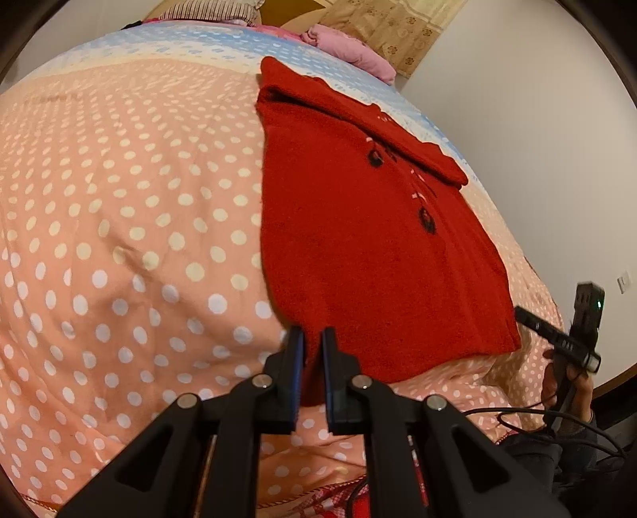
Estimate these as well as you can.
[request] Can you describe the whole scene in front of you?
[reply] A red garment with a few dark decorations lies on a bed with a polka-dot cover, and my two dark gripper fingers reach toward its lower edge. A pink bundle of fabric and a patterned curtain are at the far end, next to a plain pale wall. On the right, a person's hand holds a black device with a cable.
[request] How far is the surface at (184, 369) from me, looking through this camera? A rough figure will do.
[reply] approximately 98 millimeters
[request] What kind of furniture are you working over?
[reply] A bed
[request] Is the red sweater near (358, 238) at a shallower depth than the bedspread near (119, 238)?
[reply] nope
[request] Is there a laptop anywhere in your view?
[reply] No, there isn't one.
